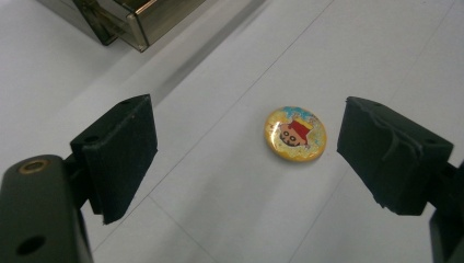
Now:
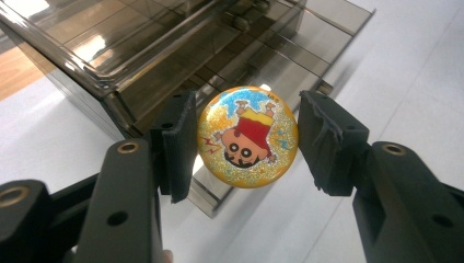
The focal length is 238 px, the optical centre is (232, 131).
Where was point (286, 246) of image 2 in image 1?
[219, 94]
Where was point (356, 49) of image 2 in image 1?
out of view
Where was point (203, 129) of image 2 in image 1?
moved
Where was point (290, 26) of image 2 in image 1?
out of view
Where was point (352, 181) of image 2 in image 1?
on the gripper
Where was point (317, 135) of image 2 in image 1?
on the gripper
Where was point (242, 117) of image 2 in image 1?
moved
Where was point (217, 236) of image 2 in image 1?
[157, 89]
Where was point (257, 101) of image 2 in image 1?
moved
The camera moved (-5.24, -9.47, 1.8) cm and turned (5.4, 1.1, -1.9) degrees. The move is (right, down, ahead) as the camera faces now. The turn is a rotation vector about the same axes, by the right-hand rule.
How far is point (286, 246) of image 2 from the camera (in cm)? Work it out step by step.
In image 1: (219, 94)
Lens distortion: small
With the camera's turn undone = (219, 94) rotated by (-5.4, -1.1, 1.9) degrees = (215, 116)
Shift in y = 116 - 246 = -130 px
Pixels from centre = 116 - 131 = -15 px
Depth = (focal length * move down - pixels from centre * move ahead) / shift = (238 * (-9.47) - (-15) * 1.8) / (-130) = (-2253.86 - (-27)) / (-130) = -2226.86 / (-130) = 17.1 cm
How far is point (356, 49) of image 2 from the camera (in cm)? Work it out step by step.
In image 1: out of view, so can't triangulate
Estimated depth ~ 27.9 cm
